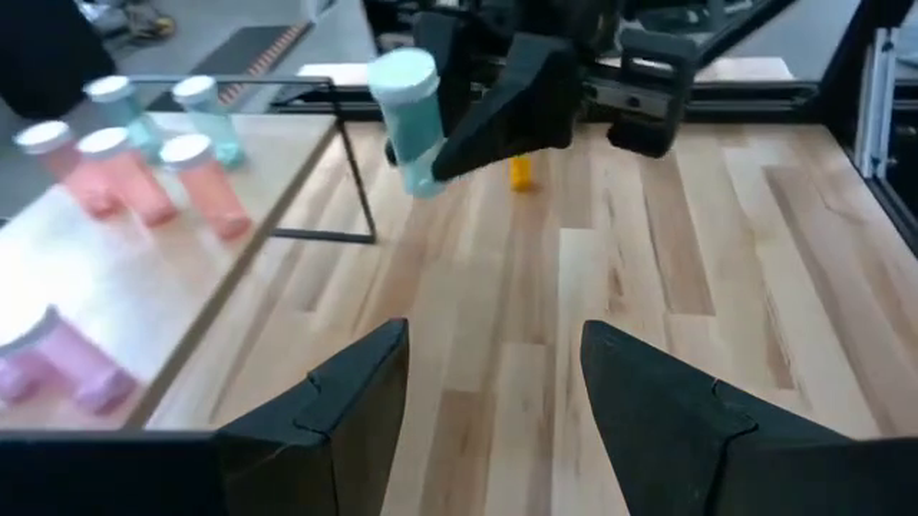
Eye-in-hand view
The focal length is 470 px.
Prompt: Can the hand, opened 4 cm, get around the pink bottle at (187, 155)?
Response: Yes.

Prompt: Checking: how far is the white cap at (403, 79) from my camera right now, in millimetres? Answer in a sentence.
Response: The distance between the lens and the white cap at (403, 79) is 160 mm.

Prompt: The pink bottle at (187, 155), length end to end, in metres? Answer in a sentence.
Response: The object referred to as the pink bottle at (187, 155) is roughly 0.065 m long.

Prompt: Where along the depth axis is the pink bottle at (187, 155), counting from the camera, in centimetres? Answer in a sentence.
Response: Measured from the camera, the pink bottle at (187, 155) is 25.3 cm away.

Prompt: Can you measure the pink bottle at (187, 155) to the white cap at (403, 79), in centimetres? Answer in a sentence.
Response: From the pink bottle at (187, 155) to the white cap at (403, 79) it is 16.0 cm.

